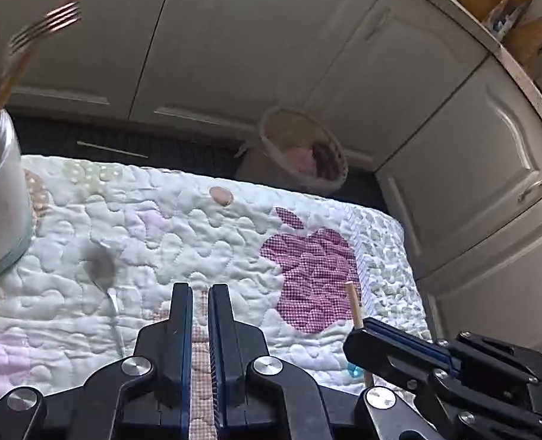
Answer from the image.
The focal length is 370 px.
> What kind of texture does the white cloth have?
Quilted and puckered
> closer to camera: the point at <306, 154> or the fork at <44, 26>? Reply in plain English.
The fork.
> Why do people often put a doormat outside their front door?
It lets people wipe dirt off their shoes before coming inside.
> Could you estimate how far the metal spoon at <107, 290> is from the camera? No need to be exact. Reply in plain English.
I'd say 27 centimeters.
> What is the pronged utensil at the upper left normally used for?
Eating
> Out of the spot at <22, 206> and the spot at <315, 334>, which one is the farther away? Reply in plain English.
The spot at <315, 334>, I'd say.
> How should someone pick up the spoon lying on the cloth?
Gently, by its handle
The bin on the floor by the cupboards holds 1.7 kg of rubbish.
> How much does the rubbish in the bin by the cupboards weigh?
The rubbish in the bin weighs 1.7 kg.
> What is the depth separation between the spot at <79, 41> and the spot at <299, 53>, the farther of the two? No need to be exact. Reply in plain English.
Roughly 18 centimeters farther from the camera.
